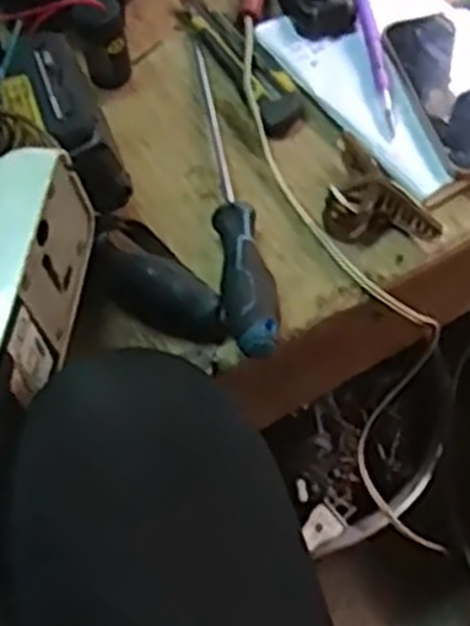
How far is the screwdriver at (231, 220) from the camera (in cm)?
64.1
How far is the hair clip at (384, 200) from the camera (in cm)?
62.7
